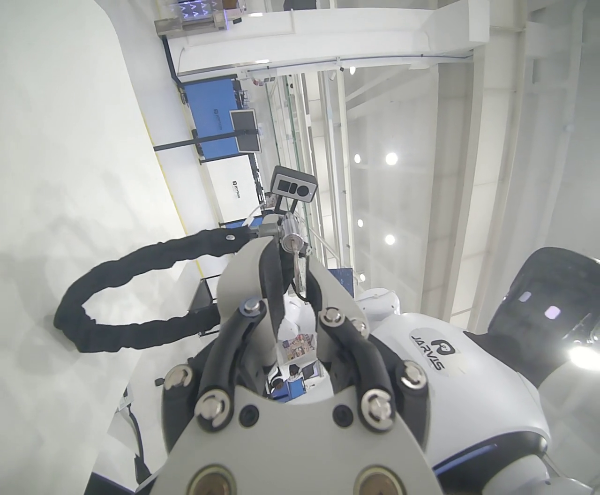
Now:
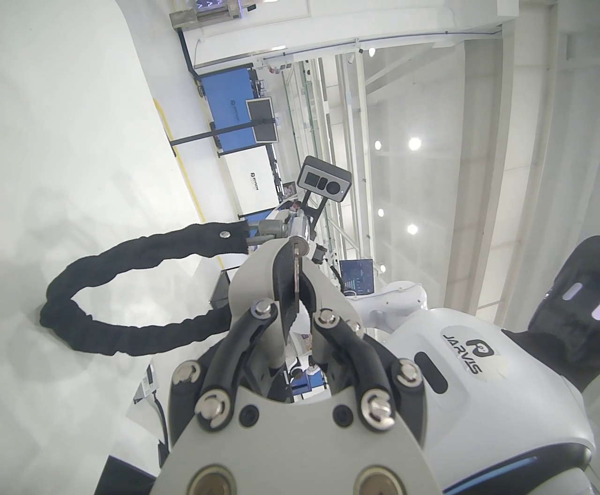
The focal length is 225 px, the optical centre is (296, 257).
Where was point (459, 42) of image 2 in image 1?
[433, 65]
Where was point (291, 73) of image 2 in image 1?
[275, 86]
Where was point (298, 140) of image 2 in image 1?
[280, 150]
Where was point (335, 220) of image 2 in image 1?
[316, 229]
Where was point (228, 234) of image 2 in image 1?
moved
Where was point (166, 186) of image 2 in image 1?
[152, 195]
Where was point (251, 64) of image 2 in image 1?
[235, 75]
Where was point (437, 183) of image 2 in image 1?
[412, 196]
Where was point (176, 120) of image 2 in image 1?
[158, 126]
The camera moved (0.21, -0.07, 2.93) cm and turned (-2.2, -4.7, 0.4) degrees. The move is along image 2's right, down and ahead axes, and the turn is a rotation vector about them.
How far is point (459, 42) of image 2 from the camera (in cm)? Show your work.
Match in image 1: (433, 65)
Lens distortion: too large to triangulate
Estimated depth ≈ 311.1 cm
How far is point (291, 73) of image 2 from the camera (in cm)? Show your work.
Match in image 1: (275, 86)
Lens distortion: too large to triangulate
Estimated depth ≈ 454.1 cm
